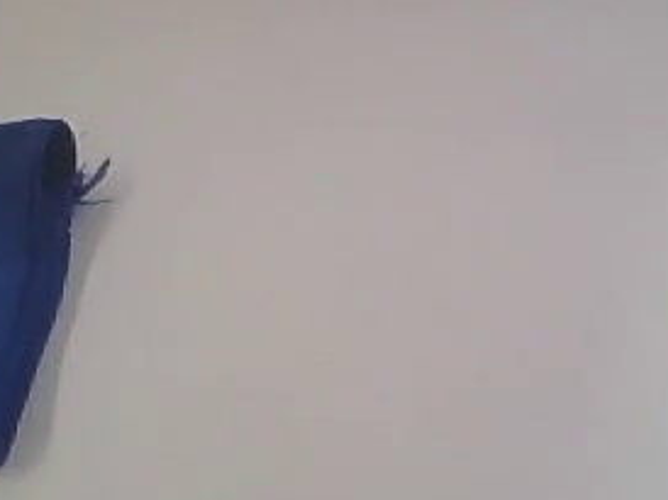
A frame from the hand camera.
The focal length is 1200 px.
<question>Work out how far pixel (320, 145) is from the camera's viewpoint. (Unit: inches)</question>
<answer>20.6 inches or so.</answer>
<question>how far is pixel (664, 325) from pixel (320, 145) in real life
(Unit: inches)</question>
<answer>I get 6.7 inches.</answer>
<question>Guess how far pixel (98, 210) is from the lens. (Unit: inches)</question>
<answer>Pixel (98, 210) sits about 18.5 inches away.</answer>
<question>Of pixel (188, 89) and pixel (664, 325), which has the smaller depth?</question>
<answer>Looks like pixel (664, 325).</answer>
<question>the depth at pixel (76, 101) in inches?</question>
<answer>Depth: 21.5 inches.</answer>
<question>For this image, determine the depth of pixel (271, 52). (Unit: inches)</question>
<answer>About 23.6 inches from the camera.</answer>
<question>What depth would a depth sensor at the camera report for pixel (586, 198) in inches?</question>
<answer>About 19.6 inches from the camera.</answer>
